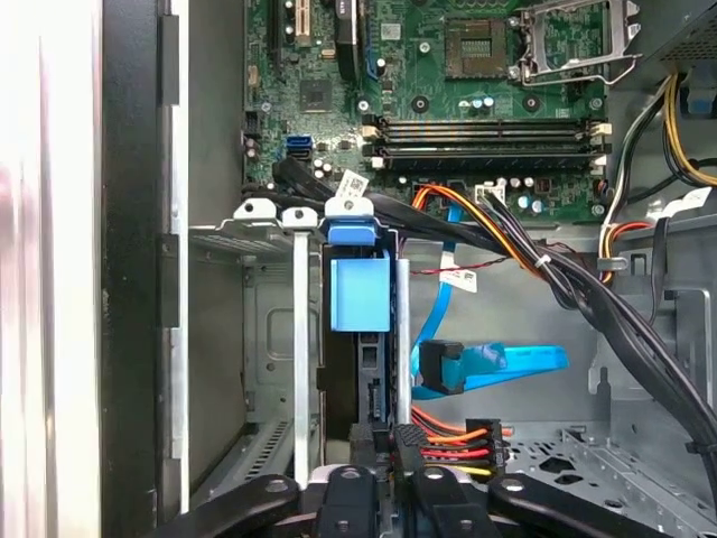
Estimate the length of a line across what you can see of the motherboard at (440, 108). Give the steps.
Real size ≈ 24.6 cm
Edge pixels: (245, 104), (605, 113)
Size in the image = √((605 − 245)² + (113 − 104)²) = 360 px
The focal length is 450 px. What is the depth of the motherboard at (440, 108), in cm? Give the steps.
Depth = focal length × real size / size in the image = 450 × 24.6 / 360 = 30.8 cm
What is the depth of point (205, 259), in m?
0.24
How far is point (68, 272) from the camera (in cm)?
32.9
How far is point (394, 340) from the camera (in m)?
0.17
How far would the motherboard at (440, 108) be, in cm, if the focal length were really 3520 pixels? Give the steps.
Depth = focal length × real size / size in the image = 3520 × 24.6 / 360 = 240.5 cm
